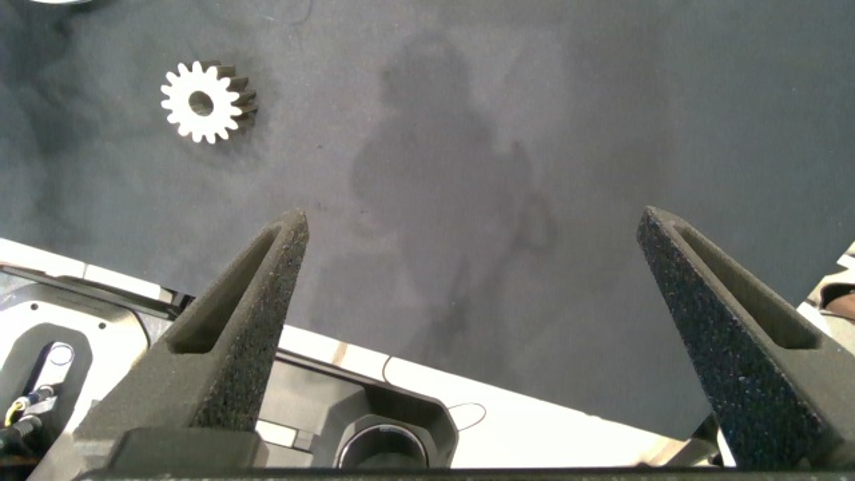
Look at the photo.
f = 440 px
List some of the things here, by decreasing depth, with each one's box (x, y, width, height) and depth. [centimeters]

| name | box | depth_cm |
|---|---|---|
| white round object | [48, 343, 25, 23] | 41.8 |
| white plastic gear | [160, 61, 86, 83] | 26.7 |

